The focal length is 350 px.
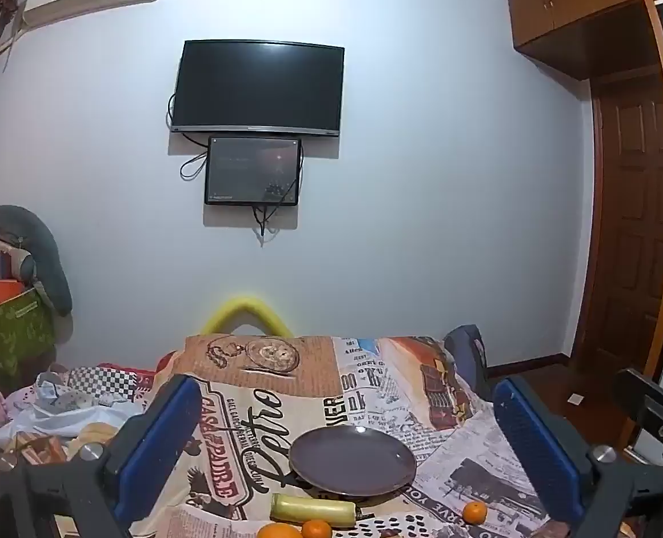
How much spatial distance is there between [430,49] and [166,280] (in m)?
1.726

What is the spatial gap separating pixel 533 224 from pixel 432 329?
0.884 m

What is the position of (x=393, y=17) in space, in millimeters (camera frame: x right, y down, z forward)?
(301, -1304, 1454)

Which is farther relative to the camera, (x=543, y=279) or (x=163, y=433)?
(x=543, y=279)

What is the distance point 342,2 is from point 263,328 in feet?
5.423

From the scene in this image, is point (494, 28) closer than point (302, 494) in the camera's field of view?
No

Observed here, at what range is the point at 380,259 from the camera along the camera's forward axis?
1648 millimetres

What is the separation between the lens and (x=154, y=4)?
1.194 meters

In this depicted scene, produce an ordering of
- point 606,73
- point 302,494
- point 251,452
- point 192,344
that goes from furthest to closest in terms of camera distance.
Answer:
point 606,73, point 192,344, point 251,452, point 302,494

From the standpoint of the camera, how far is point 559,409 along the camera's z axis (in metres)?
1.542

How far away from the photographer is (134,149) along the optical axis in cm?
132.3

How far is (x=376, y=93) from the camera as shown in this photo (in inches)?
59.62

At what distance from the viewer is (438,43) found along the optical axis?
1526mm

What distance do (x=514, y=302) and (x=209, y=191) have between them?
1748 mm

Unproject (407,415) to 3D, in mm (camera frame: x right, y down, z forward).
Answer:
(144, 282, 623)

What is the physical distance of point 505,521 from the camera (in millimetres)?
338

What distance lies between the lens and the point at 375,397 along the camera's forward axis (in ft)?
2.235
